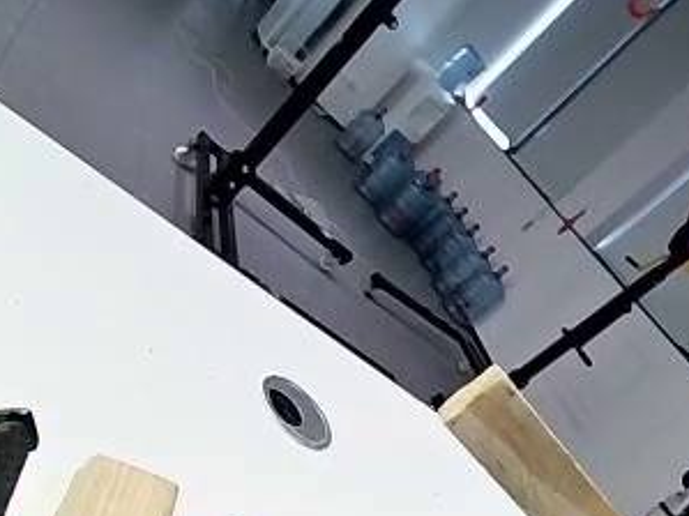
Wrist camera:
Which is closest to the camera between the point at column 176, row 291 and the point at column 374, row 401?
That would be the point at column 176, row 291.
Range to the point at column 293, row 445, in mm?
It's roughly 399 millimetres from the lens.
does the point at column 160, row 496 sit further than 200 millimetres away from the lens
yes
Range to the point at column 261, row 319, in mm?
Maybe 492 millimetres.
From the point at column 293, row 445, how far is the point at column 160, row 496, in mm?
About 150 millimetres, straight-line.
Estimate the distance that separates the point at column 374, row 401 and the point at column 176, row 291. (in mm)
My estimate is 185 millimetres.
